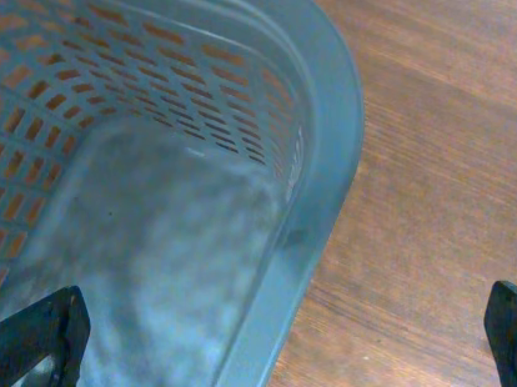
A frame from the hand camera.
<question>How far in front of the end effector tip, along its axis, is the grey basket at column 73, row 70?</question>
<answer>27.0 cm.</answer>
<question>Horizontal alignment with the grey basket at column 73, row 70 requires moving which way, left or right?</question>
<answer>Left.</answer>
